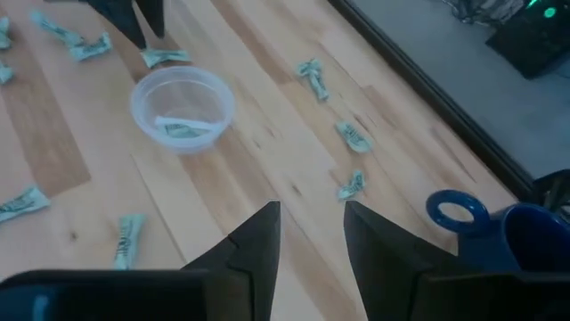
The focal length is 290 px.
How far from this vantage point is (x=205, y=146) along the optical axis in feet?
1.169

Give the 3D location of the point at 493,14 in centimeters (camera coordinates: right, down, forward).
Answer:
(185.2, -131.8, 256.0)

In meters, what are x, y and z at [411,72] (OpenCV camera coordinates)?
(0.218, -0.157, 0.505)

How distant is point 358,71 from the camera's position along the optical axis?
1.623 ft

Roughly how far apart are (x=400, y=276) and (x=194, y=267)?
0.151 feet

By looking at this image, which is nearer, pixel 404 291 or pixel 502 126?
pixel 404 291

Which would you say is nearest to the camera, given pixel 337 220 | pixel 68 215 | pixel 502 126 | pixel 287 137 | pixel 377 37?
pixel 68 215

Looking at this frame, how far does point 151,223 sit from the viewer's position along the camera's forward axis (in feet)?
0.983

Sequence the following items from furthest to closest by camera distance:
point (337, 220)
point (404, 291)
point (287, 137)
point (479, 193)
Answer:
point (479, 193), point (287, 137), point (337, 220), point (404, 291)

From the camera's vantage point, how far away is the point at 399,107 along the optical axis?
0.475 m

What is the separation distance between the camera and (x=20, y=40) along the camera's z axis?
36.6 cm

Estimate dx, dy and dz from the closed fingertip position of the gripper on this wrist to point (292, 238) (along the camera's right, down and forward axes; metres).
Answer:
(-0.003, 0.067, 0.219)

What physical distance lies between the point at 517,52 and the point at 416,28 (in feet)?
2.825

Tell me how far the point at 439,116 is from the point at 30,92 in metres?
0.580

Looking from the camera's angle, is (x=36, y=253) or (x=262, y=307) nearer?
(x=262, y=307)

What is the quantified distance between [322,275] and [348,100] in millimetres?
267

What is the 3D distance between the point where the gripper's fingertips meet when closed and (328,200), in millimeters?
258

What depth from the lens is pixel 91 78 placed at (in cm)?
36.4

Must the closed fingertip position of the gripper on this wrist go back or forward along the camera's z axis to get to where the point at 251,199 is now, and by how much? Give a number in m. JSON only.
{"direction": "forward", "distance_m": 0.229}

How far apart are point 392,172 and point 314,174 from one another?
0.383 feet

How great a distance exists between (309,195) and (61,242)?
0.260 meters

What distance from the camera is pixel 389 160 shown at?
41.7cm

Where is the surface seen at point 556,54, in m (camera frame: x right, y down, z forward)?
(2.032, -0.810, 2.166)

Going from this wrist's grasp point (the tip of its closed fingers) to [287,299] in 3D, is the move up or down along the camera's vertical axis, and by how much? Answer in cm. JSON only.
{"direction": "down", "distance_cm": 12.1}

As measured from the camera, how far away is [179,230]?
0.995ft

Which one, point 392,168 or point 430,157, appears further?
point 430,157

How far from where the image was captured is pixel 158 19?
0.384 m
